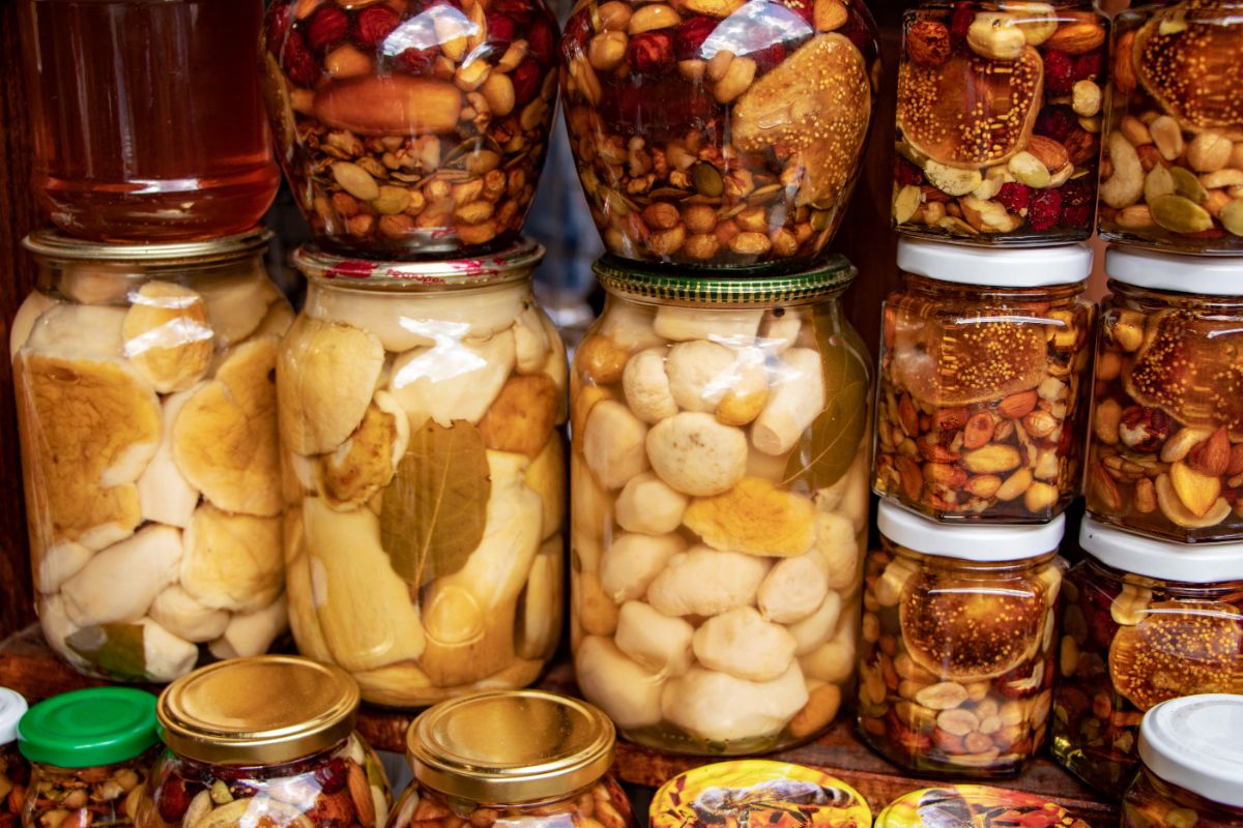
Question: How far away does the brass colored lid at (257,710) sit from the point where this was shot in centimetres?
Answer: It's about 77.3cm away.

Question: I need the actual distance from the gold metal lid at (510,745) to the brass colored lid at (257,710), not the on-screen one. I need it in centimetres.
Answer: Somewhere around 9.4cm.

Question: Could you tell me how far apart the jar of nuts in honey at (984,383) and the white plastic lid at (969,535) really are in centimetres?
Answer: I'd say 5.7cm.

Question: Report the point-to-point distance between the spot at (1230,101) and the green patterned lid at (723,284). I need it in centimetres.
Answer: About 17.8cm, straight-line.

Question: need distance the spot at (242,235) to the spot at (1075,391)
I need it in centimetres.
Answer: Around 32.2cm, point to point.

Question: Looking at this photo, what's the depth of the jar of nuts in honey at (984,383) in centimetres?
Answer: The camera is 74.7cm from the jar of nuts in honey at (984,383).

